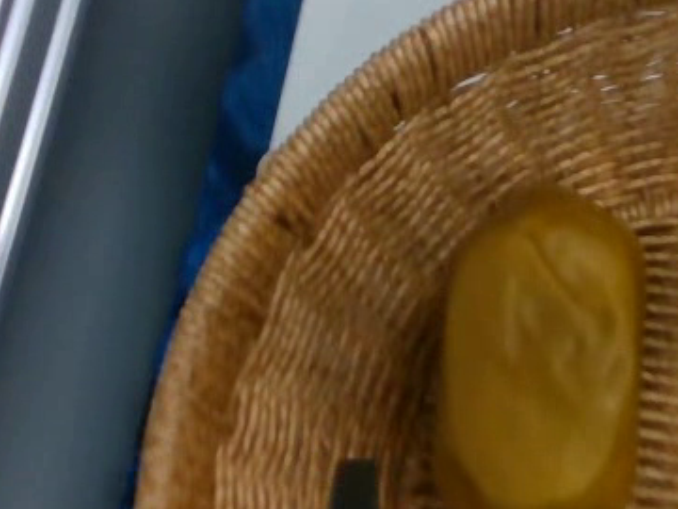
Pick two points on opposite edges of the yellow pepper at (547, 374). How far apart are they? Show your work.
Physical size ≈ 4.5 cm
Edge pixels: (442, 366), (638, 382)
Size in pixels = sqrt((638 - 442)^2 + (382 - 366)^2) = 197 px
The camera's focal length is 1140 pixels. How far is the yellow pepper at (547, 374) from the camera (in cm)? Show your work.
Distance from the camera = focal length * physical size / size in pixels = 1140 * 4.5 / 197 = 26.0 cm
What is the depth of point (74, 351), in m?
0.642
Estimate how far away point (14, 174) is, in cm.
49.8
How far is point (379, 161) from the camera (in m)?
0.288
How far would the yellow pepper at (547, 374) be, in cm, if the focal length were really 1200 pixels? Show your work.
Distance from the camera = focal length * physical size / size in pixels = 1200 * 4.5 / 197 = 27.4 cm
